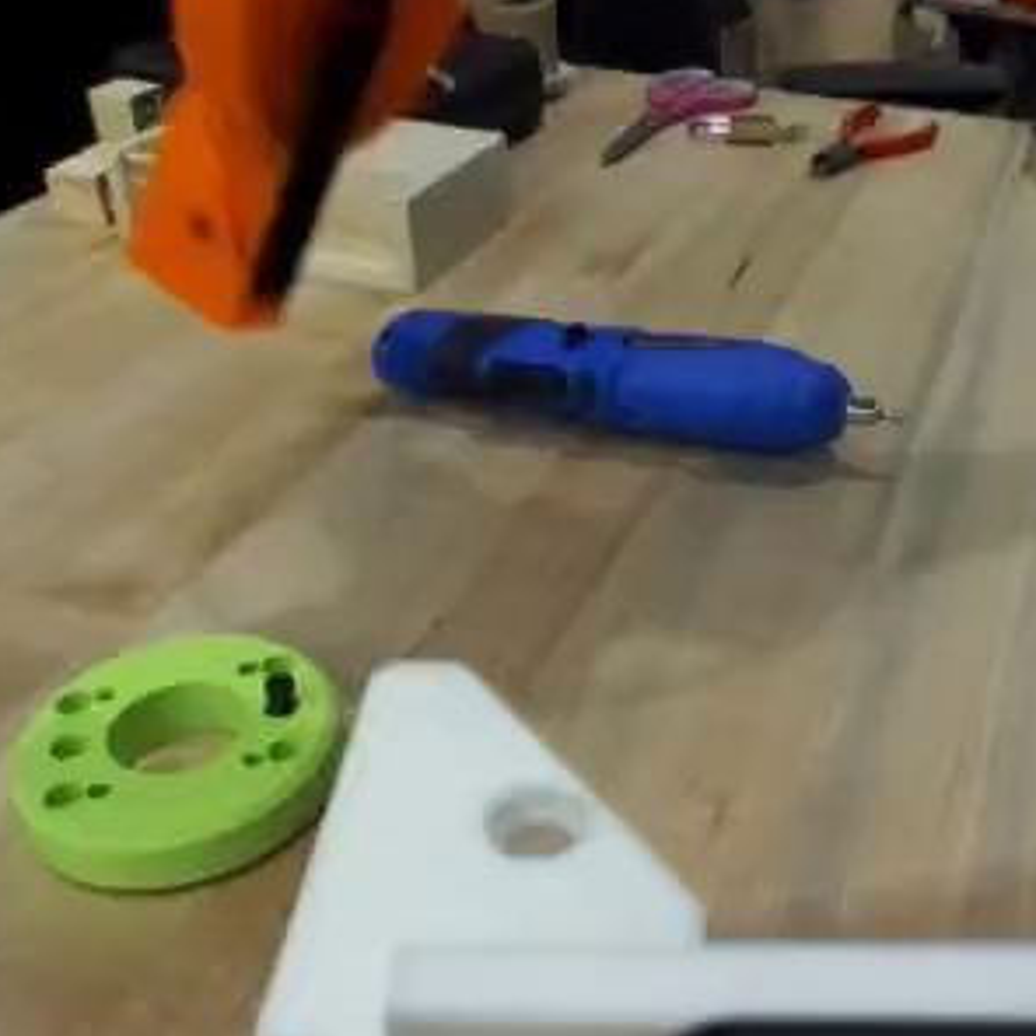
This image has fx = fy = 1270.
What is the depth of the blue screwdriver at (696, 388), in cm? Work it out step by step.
True size ≈ 22.7 cm
Endpoints: (372, 348), (890, 413)
Size in pixels = √((890 - 372)² + (413 - 348)²) = 522 px
Depth = focal length · true size / size in pixels = 1270 · 22.7 / 522 = 55.2 cm
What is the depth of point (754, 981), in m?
0.100
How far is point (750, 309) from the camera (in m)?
0.654
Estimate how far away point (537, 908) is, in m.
0.120
